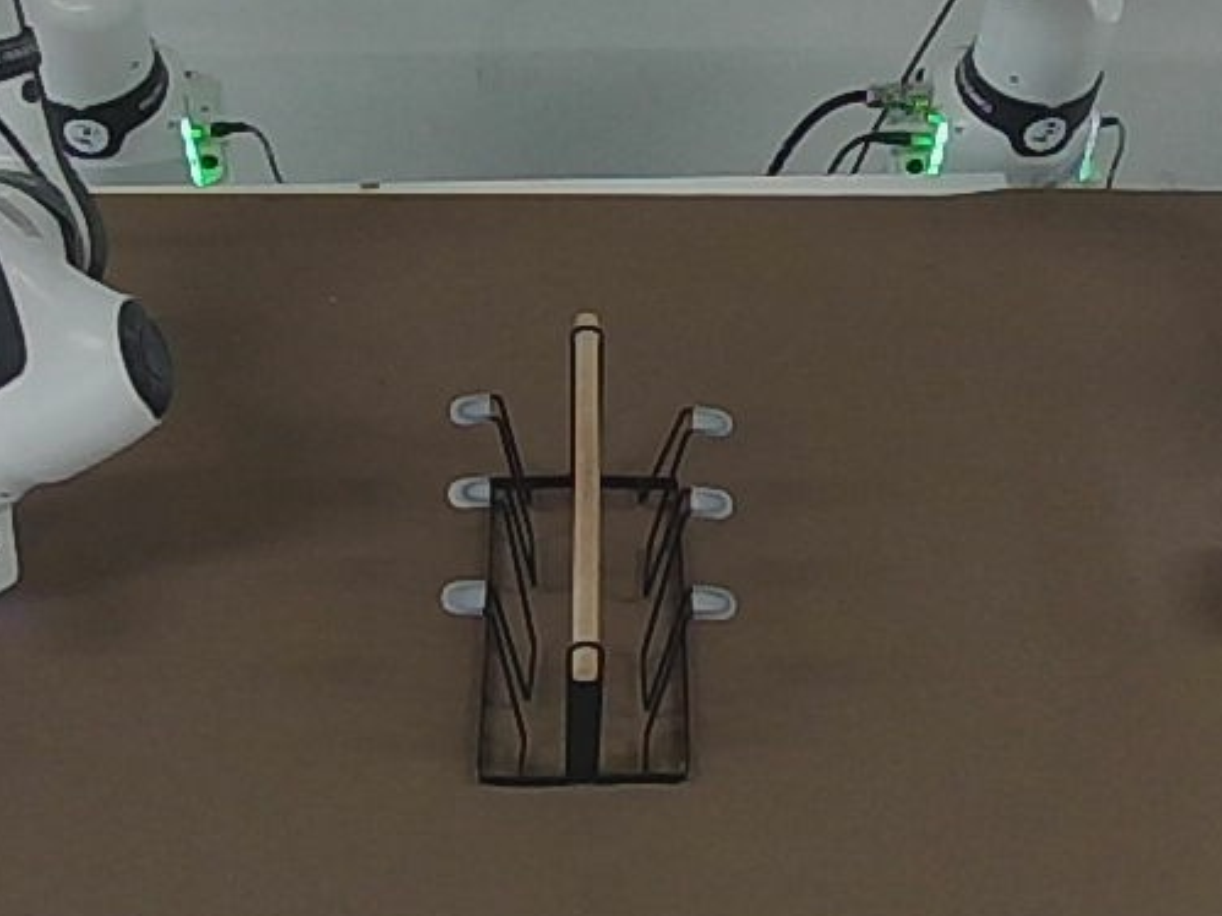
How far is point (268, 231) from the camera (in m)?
1.21
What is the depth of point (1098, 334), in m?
1.16
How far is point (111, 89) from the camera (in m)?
1.26
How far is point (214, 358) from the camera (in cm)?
113.7
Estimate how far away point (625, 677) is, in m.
0.98
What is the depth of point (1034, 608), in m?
1.02
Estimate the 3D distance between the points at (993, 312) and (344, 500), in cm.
52.4
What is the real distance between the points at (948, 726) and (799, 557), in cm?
15.4
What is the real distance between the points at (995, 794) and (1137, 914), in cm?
10.6
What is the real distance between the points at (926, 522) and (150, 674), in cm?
54.1
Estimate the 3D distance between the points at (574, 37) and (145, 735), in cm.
121.5
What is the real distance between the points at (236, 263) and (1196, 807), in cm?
80.0
